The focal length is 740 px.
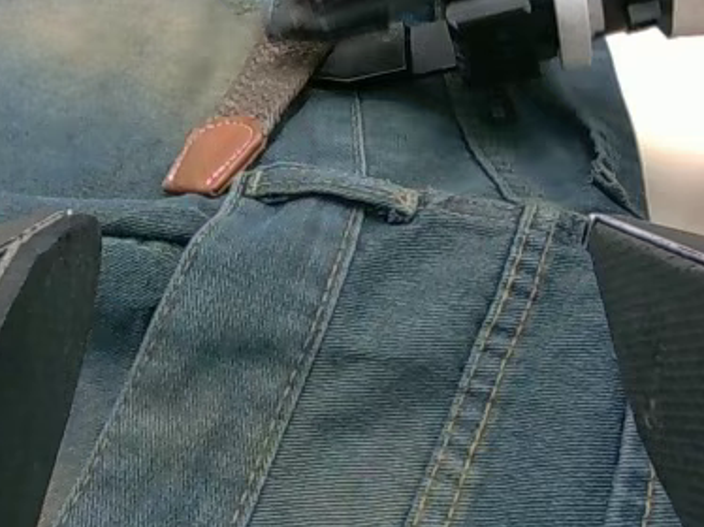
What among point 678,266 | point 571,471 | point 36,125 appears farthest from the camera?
point 36,125

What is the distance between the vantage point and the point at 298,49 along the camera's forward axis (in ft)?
0.976

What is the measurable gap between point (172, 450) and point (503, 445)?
9.3cm

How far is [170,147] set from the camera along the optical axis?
0.923ft

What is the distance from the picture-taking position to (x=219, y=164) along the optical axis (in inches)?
10.32

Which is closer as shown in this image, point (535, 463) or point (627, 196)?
point (535, 463)

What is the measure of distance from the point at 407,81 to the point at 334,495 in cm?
17.3

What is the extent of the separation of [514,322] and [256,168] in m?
0.105

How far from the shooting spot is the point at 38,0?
1.078 feet

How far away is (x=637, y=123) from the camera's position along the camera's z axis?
0.378 m

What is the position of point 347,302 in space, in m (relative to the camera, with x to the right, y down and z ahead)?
(-0.002, 0.011, 0.227)

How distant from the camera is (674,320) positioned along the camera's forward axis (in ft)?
0.273

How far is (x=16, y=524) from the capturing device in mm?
71

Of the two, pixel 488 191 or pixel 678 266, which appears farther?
pixel 488 191

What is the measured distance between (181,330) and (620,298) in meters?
0.145

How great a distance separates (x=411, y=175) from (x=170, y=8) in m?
0.145

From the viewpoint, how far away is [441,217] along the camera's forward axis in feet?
0.794

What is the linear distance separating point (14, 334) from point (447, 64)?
0.252 m

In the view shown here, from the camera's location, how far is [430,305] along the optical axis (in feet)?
0.758

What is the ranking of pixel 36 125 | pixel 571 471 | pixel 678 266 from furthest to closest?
pixel 36 125
pixel 571 471
pixel 678 266

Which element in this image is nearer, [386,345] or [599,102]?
[386,345]

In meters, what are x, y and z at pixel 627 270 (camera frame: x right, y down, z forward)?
(0.034, 0.001, 0.095)

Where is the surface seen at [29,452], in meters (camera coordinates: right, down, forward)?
(-0.032, 0.019, 0.074)
